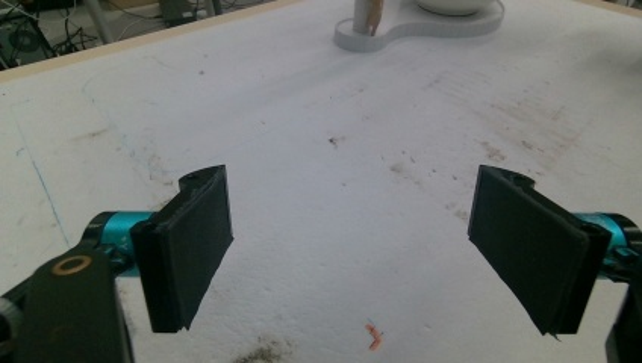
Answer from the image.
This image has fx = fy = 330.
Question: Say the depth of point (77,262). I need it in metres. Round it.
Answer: 0.07 m.

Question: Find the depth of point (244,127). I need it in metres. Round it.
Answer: 0.25 m.

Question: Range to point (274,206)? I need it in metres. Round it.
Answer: 0.20 m.

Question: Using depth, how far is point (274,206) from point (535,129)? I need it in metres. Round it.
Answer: 0.21 m.

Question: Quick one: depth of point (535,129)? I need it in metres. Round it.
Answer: 0.26 m.

